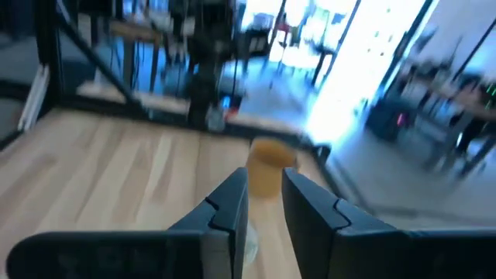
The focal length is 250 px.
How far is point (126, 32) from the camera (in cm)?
144.3
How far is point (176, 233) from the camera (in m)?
0.036
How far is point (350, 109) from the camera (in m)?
4.220
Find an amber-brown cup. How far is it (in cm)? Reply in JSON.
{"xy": [270, 167], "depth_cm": 51.7}
